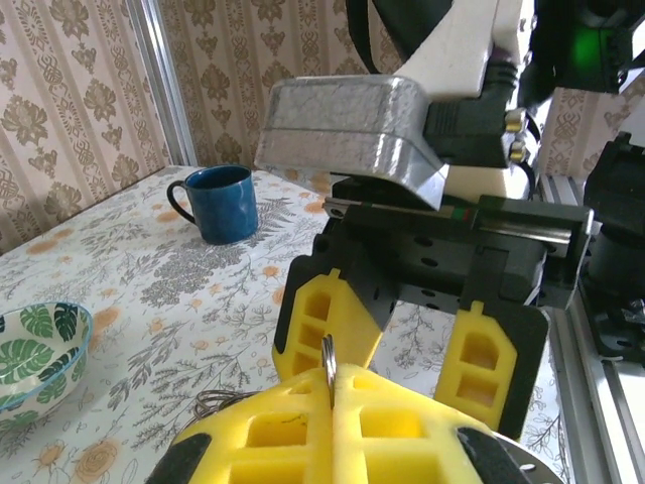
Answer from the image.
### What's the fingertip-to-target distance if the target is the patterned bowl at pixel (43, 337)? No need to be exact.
38 centimeters

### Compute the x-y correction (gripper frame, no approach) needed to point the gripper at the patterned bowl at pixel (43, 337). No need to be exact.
26 centimeters to the left, 16 centimeters down

